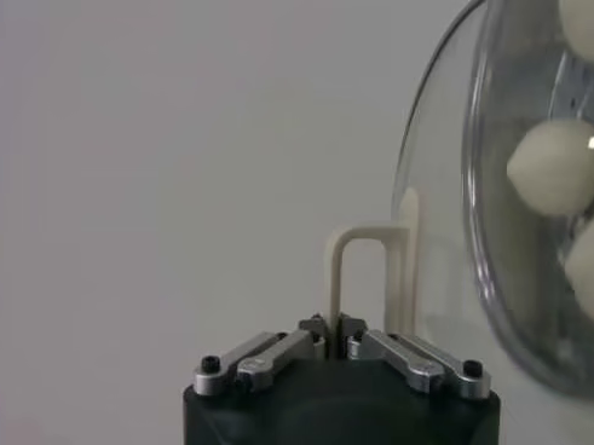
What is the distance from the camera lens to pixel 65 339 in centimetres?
57.7

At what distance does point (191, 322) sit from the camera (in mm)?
557

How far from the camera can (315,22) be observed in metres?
0.555

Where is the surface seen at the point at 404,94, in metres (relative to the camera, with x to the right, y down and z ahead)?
(0.147, -0.174, 0.535)

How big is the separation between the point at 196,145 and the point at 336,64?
226 mm

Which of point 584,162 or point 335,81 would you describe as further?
point 335,81

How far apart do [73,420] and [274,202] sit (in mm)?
420

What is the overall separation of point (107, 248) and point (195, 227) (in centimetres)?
13.2

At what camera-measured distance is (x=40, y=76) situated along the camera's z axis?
596 millimetres

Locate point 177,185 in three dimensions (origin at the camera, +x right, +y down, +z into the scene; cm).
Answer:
(-16.8, -5.2, 56.8)

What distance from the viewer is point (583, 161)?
0.271m

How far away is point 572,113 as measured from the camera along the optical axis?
29.9 centimetres

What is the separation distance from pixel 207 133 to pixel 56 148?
22.5 centimetres

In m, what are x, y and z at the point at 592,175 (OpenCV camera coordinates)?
(0.208, -0.033, 0.269)

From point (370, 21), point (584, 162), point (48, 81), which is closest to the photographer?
point (584, 162)

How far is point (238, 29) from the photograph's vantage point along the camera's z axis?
0.567 metres

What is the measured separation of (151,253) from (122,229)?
55 millimetres

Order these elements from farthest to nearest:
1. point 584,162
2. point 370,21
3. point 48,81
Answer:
1. point 48,81
2. point 370,21
3. point 584,162

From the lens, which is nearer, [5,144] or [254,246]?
[254,246]

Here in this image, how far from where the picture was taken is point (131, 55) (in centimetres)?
58.2

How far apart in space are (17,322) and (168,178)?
302 mm

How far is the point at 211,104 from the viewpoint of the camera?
567 mm

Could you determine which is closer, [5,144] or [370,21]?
[370,21]
